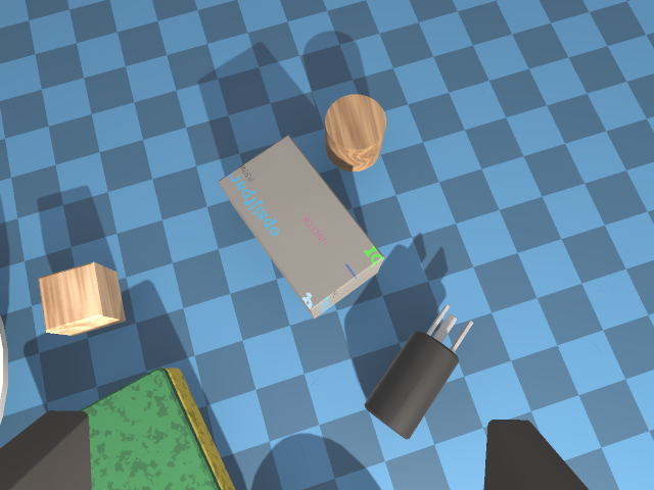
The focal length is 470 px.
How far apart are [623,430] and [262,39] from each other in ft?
0.93

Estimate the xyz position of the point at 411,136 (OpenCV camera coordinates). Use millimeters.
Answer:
(47, -61, 266)

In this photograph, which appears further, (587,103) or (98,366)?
(587,103)

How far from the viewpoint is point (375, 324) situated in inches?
9.47

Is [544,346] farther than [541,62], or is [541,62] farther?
[541,62]

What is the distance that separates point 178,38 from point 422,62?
0.15m

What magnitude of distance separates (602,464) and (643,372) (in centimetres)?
5.0

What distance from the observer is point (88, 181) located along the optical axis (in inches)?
10.31

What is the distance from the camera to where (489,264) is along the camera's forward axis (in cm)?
24.7

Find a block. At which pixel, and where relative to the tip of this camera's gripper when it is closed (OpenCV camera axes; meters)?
[81, 299], offset (-0.106, -0.017, 0.123)

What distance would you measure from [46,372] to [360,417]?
0.518ft

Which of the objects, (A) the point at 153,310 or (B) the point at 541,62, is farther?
(B) the point at 541,62

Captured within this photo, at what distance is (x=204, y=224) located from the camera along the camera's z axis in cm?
25.5

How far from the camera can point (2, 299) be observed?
246mm

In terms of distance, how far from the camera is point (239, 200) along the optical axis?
0.714 ft

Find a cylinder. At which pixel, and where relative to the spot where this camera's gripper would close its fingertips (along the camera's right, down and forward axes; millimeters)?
(355,132), offset (22, -99, 142)

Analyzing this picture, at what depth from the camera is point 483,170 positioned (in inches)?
10.26

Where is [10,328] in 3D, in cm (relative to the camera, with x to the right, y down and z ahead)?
(-16.2, 4.3, 24.2)

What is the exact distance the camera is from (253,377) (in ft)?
0.77

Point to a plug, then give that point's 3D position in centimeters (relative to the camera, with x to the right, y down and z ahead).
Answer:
(416,377), at (3.9, 5.8, 20.6)

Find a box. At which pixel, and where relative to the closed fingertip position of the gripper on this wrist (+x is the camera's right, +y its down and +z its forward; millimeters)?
(301, 226), offset (-3, -51, 119)
